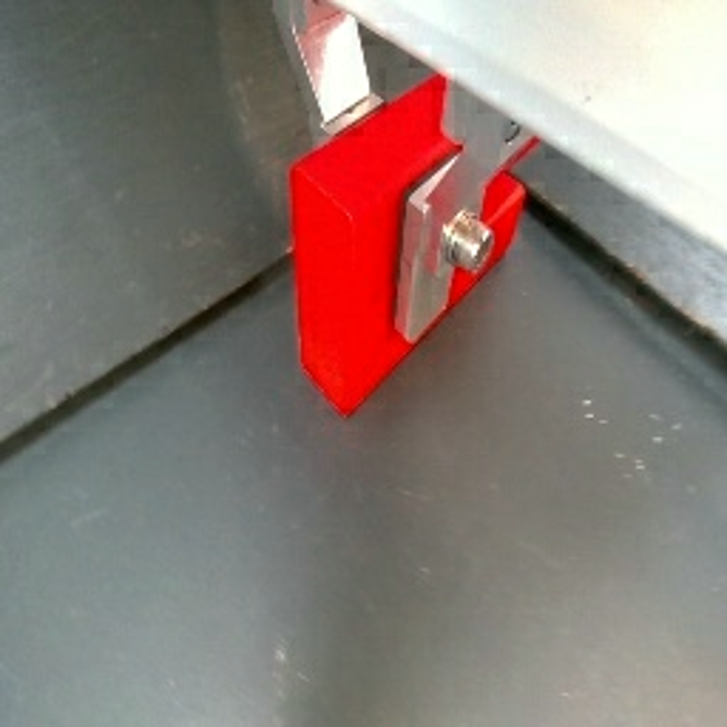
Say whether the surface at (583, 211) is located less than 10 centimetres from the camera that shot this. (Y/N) N
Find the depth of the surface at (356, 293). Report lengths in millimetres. 129 millimetres
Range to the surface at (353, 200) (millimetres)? 115 millimetres
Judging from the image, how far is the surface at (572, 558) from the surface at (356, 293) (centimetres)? 8.9 centimetres
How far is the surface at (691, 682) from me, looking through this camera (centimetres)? 12.1 centimetres
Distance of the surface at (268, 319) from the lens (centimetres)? 17.1 centimetres
